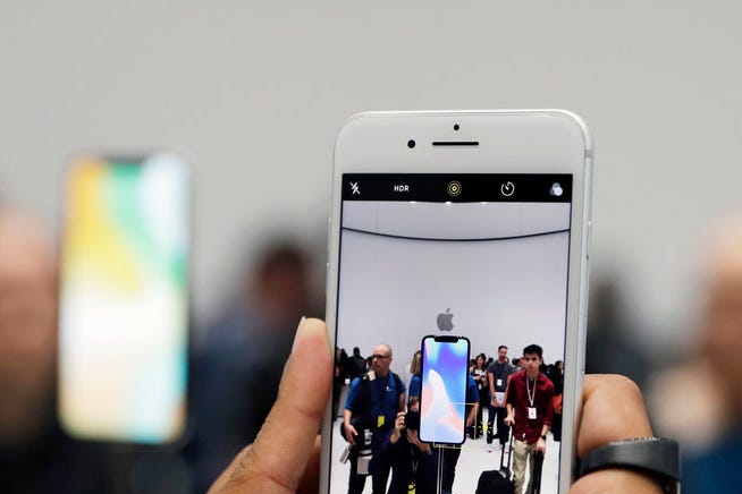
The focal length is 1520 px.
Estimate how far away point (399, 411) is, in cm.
43.0
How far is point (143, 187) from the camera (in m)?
0.723
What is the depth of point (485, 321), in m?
0.423
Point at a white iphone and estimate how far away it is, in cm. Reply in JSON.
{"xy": [410, 328], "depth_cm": 42.8}
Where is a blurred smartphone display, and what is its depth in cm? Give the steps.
Position in the image: (126, 298)
Opposite edges: (121, 441), (128, 158)
Span in pixels = √((128 - 121)² + (441 - 158)²) = 283 px
Physical span ≈ 13.8 cm
Depth = focal length · physical span / span in pixels = 1520 · 13.8 / 283 = 74.1 cm
